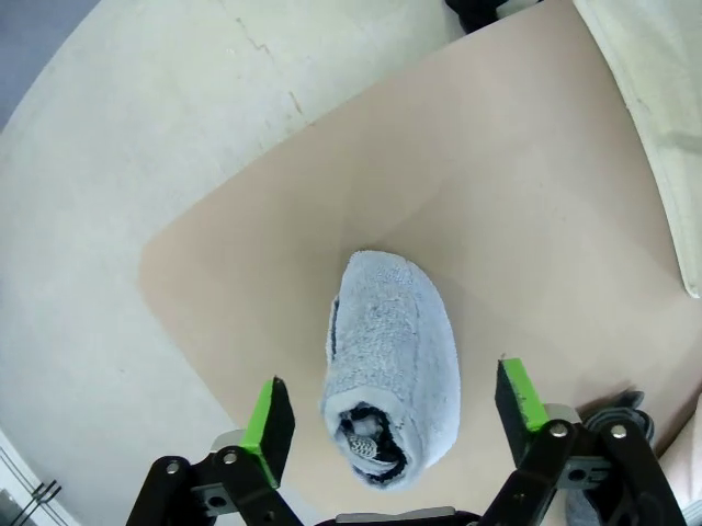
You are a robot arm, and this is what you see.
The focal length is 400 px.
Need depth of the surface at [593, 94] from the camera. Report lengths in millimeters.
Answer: 227 millimeters
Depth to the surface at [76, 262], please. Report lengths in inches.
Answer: 54.4 inches
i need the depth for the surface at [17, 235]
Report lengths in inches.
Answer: 55.7 inches
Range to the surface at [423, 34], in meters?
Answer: 0.960 meters
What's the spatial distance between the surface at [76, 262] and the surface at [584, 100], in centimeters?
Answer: 173.8 centimeters
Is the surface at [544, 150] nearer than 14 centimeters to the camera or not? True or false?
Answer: false
